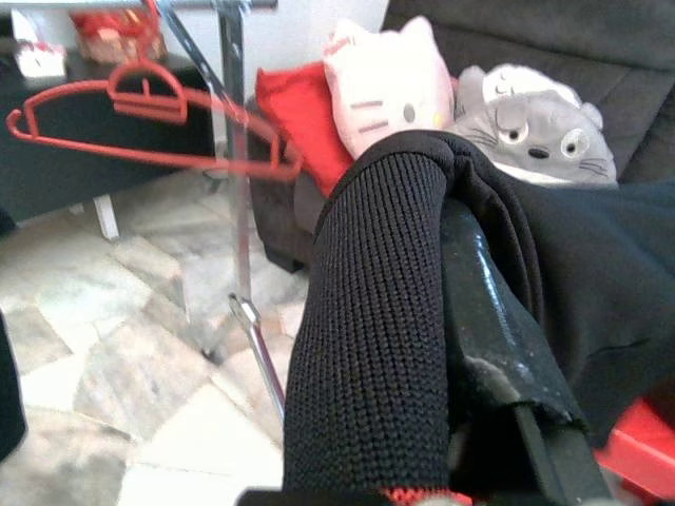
### Find how much deeper the point at [245, 455] is than the point at [368, 426] in this image.
About 827 mm

### Find how much deeper the point at [152, 353] is than the point at [571, 108] in this image.
About 193 mm

### Find how much deeper the point at [94, 354] is than the point at [348, 433] in this image.
About 1002 mm

### Could you estimate how far the point at [485, 99] is from the camera?
About 1042 mm

